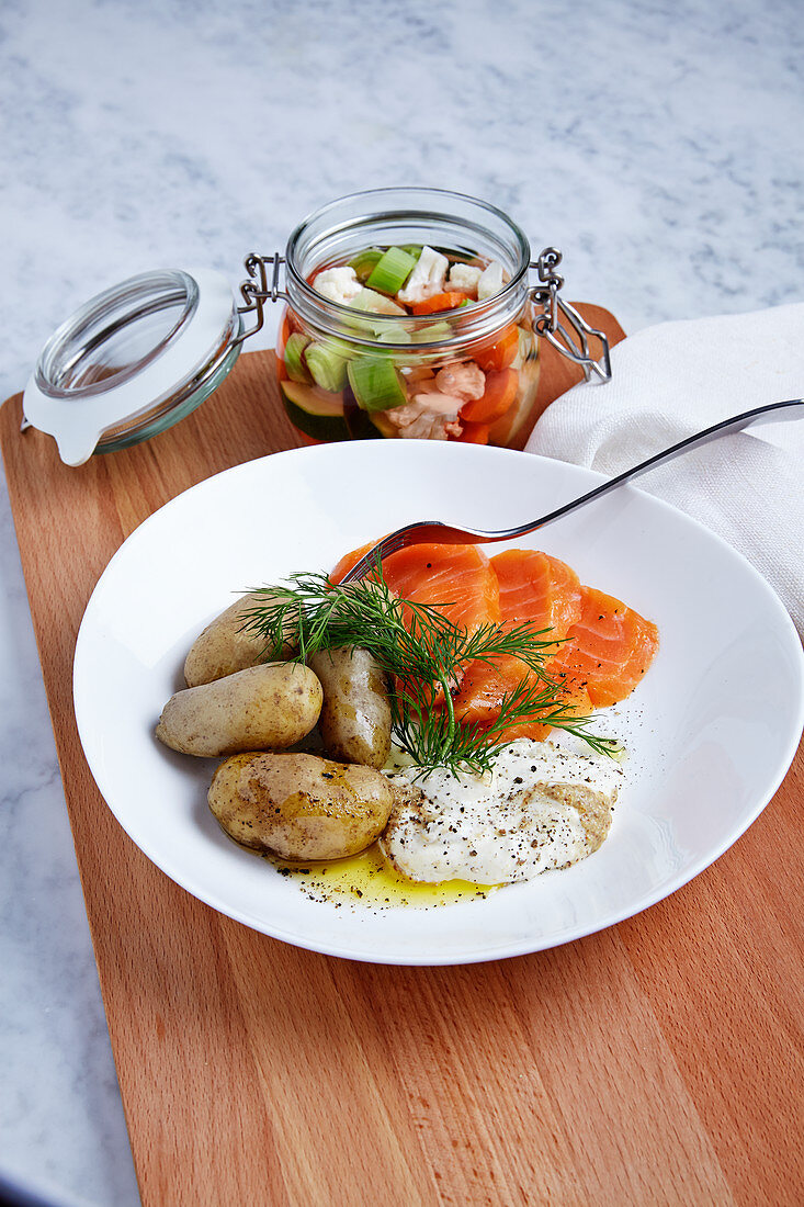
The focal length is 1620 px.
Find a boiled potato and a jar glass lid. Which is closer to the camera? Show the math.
Boiled potato: at (301, 804), depth ≈ 51.2 cm
Jar glass lid: at (134, 361), depth ≈ 66.3 cm
Comparison: 51.2 < 66.3
Closer to the camera: boiled potato
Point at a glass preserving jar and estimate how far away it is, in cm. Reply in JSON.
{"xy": [323, 334], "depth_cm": 61.9}
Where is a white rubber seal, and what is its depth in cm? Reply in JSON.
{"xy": [142, 386], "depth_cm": 63.4}
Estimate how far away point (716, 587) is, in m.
0.586
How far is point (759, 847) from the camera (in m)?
0.548
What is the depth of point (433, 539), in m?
0.605
